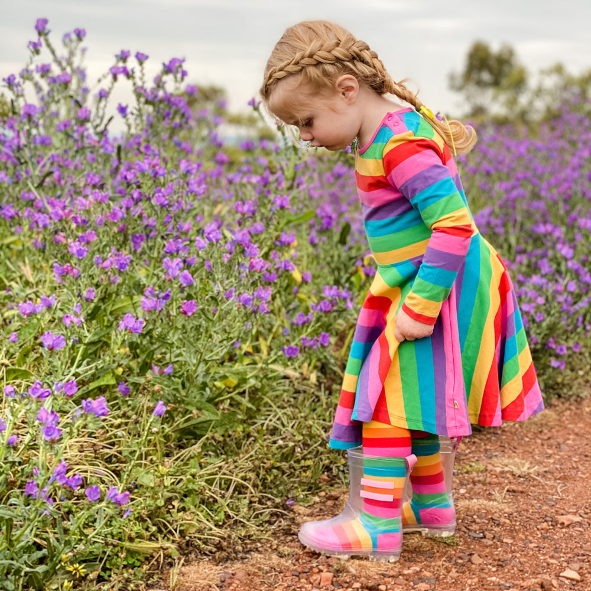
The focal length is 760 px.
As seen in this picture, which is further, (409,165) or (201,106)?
(201,106)

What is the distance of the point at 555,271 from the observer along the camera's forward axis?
13.8ft

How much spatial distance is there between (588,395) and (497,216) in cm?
150

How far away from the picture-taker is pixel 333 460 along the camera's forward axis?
2762mm

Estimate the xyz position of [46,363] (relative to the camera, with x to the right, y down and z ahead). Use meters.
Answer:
(-0.68, 0.19, 2.08)

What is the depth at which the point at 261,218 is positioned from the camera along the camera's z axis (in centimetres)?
328

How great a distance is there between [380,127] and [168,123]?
2020mm

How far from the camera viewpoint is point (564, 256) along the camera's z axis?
396 centimetres

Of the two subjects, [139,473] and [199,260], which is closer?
[139,473]

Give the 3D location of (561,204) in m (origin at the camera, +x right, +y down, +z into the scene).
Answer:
(1.61, -0.55, 4.63)

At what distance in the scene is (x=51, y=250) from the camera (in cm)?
296

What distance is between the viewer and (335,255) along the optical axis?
367cm

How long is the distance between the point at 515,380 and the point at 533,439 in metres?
1.17

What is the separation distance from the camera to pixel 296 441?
2.77 meters

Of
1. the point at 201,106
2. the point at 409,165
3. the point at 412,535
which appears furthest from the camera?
the point at 201,106

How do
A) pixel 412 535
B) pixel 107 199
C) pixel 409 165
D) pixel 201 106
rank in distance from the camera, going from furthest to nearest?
pixel 201 106 → pixel 107 199 → pixel 412 535 → pixel 409 165

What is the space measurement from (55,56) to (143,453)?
7.58 feet

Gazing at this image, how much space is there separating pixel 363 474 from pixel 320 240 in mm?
1719

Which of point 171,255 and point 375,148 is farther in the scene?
point 171,255

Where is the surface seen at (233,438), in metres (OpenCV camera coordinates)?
(-0.22, 0.50, 2.69)

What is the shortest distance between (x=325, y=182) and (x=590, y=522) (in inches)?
140

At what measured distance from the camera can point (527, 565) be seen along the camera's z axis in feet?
7.25

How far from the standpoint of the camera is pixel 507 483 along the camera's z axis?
2.80m
